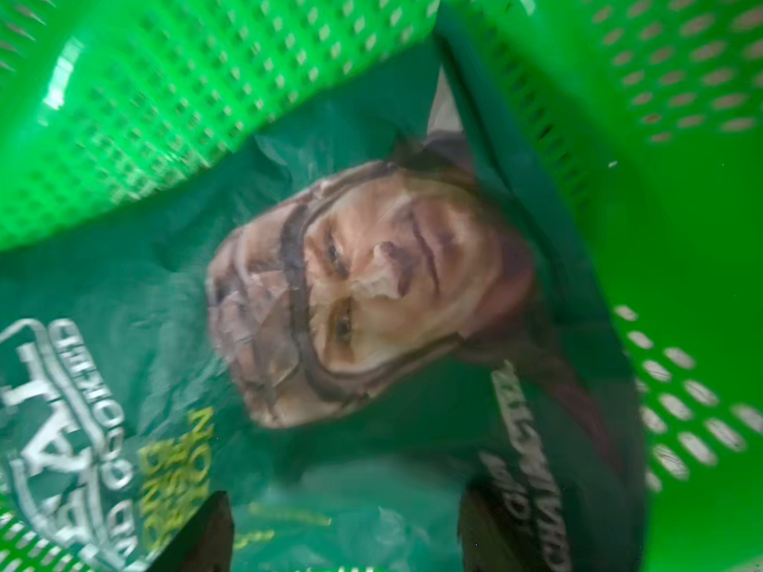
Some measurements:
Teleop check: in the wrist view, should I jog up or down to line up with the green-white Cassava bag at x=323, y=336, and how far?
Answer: up 2.3 cm
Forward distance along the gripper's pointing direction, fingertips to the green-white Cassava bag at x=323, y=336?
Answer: around 4.3 cm
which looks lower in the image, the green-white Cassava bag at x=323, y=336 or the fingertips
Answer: the fingertips
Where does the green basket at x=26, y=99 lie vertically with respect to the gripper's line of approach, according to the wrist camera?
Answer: up 8.8 cm
